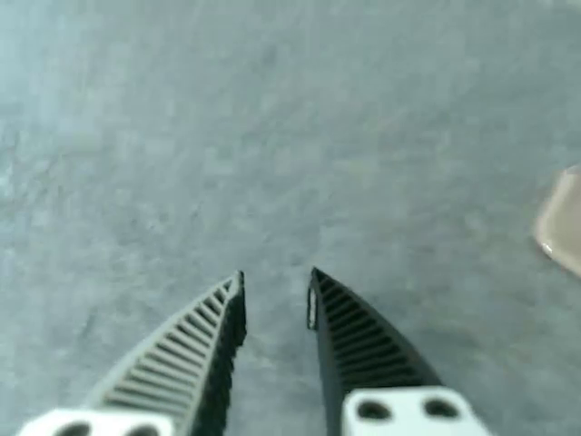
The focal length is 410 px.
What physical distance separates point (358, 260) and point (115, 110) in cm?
14.7

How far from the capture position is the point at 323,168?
0.214 m

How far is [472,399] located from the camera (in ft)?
0.630

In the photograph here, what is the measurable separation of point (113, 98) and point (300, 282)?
13.7 cm

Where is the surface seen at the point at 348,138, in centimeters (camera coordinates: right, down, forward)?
(3.4, -4.1, 22.0)

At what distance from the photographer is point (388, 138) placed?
223 mm

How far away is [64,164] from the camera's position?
20.8cm

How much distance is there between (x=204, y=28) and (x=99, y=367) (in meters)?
0.179

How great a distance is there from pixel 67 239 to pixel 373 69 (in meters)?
0.183

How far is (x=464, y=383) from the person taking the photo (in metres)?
0.194

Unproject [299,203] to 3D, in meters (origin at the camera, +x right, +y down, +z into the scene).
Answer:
(0.008, -0.005, 0.208)

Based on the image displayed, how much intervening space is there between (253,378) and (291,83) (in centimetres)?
15.1

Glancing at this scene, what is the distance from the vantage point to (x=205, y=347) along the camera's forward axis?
0.096m

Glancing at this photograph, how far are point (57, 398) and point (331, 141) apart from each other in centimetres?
17.6

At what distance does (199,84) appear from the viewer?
0.220 m

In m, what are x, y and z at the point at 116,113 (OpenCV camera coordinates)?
(-0.087, -0.052, 0.216)

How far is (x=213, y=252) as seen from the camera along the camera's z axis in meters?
0.200

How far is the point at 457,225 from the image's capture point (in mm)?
214
